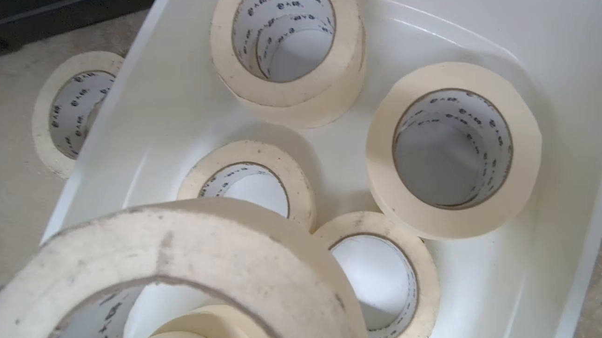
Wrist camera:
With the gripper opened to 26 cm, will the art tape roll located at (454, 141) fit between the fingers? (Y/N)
Y

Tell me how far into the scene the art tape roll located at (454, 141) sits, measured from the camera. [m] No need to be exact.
0.29 m.

